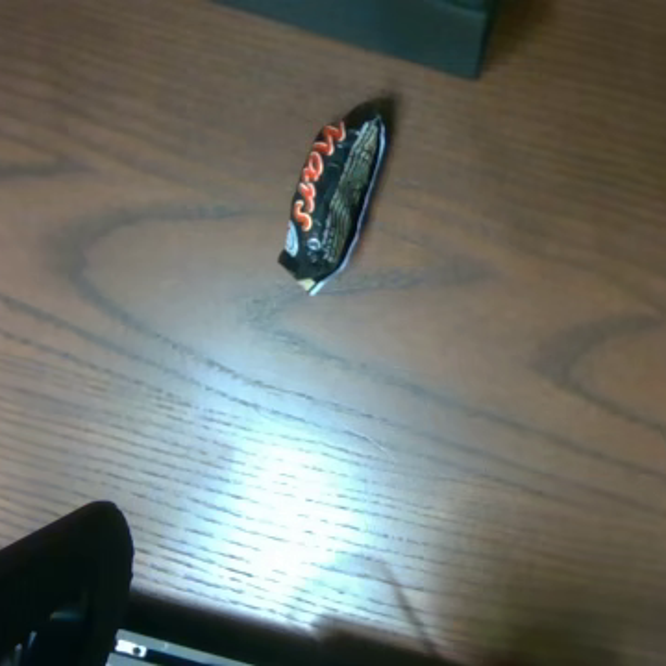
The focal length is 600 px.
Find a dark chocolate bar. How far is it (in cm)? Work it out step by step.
Pixel: (339, 174)
Endpoints: (305, 289), (360, 105)
Apparent span = √((360 - 305)² + (289 - 105)²) = 192 px
True span ≈ 8.7 cm
Depth = focal length × true span / apparent span = 600 × 8.7 / 192 = 27.2 cm
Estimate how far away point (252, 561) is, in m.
0.298
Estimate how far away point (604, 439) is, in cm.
28.3
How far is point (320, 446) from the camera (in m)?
0.289
